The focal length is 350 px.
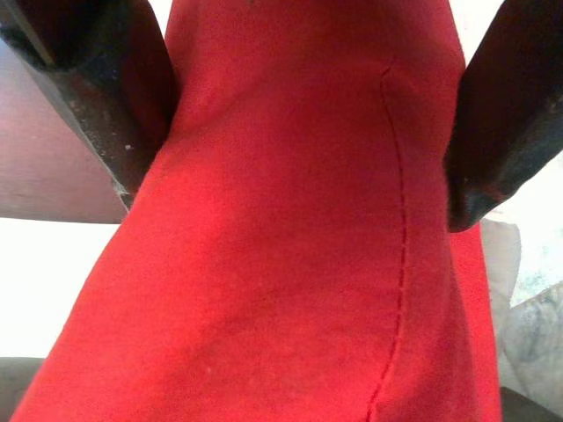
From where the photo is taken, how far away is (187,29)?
0.078 meters

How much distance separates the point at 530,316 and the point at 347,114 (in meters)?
0.814

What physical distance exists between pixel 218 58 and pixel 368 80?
0.030 metres

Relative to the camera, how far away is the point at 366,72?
0.211ft

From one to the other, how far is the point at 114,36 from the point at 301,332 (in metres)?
0.056

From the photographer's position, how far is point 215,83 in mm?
68

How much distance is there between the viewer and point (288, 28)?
0.221 feet

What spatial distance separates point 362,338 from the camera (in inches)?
2.13

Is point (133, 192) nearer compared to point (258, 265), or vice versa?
point (258, 265)

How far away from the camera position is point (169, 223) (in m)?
0.059

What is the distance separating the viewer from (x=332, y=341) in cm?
5.5

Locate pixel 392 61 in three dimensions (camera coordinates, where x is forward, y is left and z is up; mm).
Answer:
(67, -21, 30)

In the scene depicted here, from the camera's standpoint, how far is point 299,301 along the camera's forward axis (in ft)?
0.181

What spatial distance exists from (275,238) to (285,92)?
0.089ft

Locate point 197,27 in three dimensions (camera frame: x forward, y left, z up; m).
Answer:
(0.076, 0.019, 0.042)

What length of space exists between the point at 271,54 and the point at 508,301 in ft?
2.500

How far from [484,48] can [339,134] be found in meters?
0.033

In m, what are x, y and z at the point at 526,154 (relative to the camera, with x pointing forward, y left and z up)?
(0.060, -0.043, 0.011)

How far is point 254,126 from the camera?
0.200 feet
